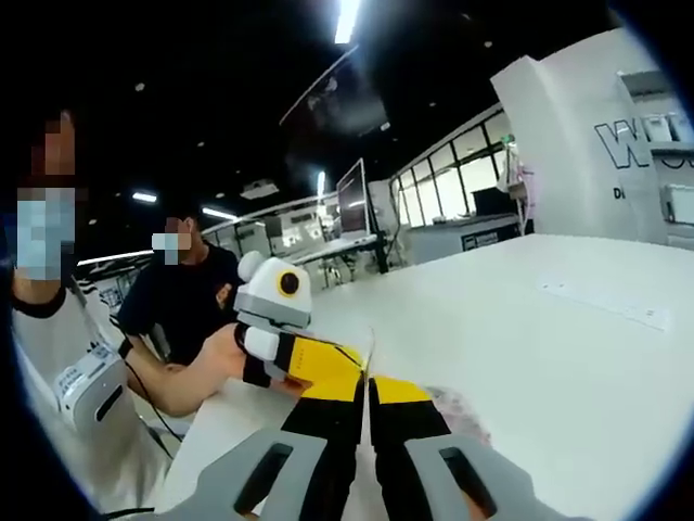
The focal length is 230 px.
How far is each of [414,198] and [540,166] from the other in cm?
367.8

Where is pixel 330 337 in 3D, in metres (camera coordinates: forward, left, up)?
(0.383, 0.053, -0.112)

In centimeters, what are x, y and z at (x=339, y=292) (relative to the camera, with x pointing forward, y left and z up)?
(66.0, 6.1, -6.0)

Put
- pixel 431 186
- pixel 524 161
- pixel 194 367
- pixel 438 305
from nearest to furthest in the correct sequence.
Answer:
1. pixel 194 367
2. pixel 438 305
3. pixel 524 161
4. pixel 431 186

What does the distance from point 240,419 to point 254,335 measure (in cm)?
14.1

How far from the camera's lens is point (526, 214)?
2.132 meters

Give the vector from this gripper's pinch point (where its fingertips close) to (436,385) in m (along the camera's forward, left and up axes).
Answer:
(0.079, -0.066, -0.062)

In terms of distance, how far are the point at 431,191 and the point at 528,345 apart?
5357mm

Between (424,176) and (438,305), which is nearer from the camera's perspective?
(438,305)

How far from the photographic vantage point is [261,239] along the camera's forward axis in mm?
5363

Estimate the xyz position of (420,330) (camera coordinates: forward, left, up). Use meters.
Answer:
(0.336, -0.091, -0.090)

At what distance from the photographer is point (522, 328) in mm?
251

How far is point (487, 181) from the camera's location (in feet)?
11.384

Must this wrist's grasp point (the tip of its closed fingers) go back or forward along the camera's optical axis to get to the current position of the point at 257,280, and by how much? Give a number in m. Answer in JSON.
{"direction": "forward", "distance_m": 0.046}

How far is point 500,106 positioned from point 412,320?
408.2 centimetres

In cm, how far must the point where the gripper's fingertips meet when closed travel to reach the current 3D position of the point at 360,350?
19.9

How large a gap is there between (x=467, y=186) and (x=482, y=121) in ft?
4.550

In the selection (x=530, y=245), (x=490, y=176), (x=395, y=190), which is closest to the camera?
(x=530, y=245)

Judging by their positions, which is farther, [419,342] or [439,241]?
[439,241]

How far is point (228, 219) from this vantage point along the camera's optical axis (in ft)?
16.747

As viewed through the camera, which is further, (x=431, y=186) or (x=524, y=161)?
(x=431, y=186)

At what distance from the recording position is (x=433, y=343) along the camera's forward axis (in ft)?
0.950

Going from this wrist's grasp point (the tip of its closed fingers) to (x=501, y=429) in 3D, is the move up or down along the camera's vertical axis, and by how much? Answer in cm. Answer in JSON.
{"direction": "down", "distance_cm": 7.0}

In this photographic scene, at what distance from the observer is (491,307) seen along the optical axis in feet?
1.116

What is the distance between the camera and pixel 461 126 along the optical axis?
348.9 centimetres

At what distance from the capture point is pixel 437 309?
0.394 meters

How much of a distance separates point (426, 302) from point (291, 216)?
17.622 feet
